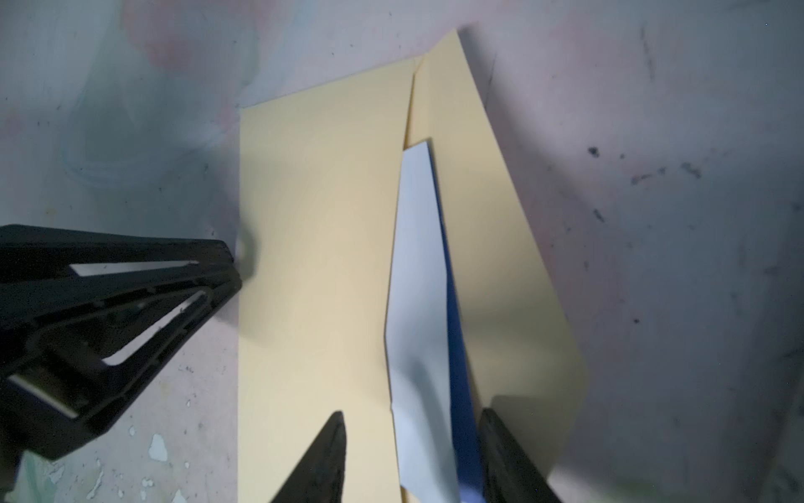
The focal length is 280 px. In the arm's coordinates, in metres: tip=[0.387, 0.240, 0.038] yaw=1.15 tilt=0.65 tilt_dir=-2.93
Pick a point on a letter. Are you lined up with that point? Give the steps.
Letter: pixel (417, 262)
Spot straight below the gripper: (423, 405)
Offset right in the image ≈ -0.002 m
Offset up in the image ≈ 0.052 m
Image right, in the arm's axes = (cos(yaw), sin(yaw)) = (cos(1.15), sin(1.15)) = (0.408, 0.913)
Image up, in the arm's axes = (-sin(yaw), cos(yaw)) = (-0.913, 0.408)
Move = offset right * image right + offset up * image up = -0.002 * (0.408, 0.913) + 0.052 * (-0.913, 0.408) = (-0.048, 0.019) m
Target = tip + move = (0.387, 0.240) + (-0.048, 0.019) = (0.339, 0.259) m
Length of the move = sqrt((-0.048)^2 + 0.019^2) = 0.052 m
Lined up (within 0.02 m)? 0.052 >= 0.02, so no
